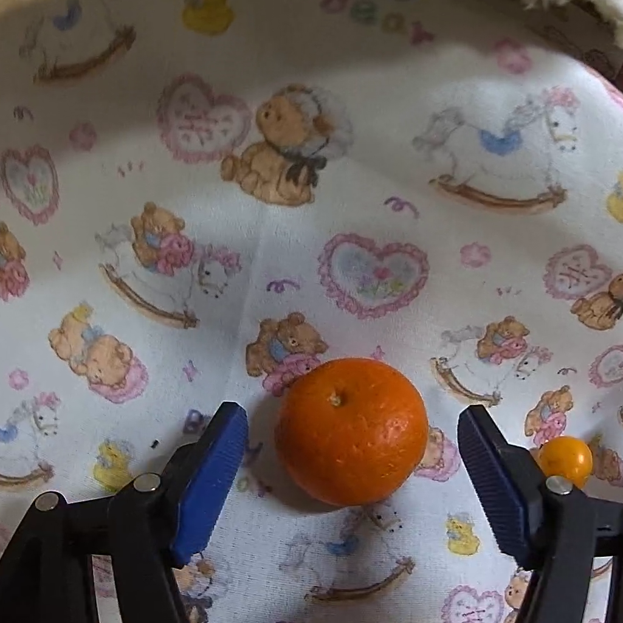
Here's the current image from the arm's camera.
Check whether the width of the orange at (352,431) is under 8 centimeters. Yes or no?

Yes.

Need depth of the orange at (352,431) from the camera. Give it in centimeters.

10.0 centimeters.

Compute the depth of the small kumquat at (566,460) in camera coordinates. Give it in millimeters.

136 millimeters.

